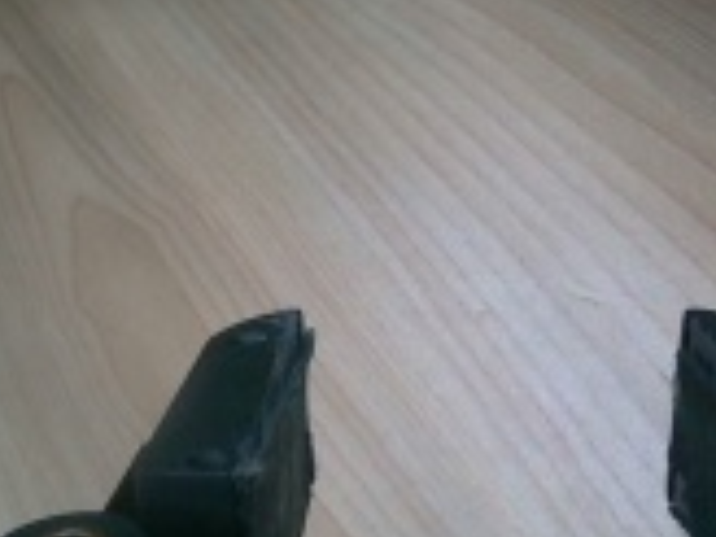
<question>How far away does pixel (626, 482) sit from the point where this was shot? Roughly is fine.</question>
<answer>7in</answer>
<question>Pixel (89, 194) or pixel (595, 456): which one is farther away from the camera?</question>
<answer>pixel (89, 194)</answer>
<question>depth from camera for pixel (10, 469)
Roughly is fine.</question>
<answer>8in</answer>
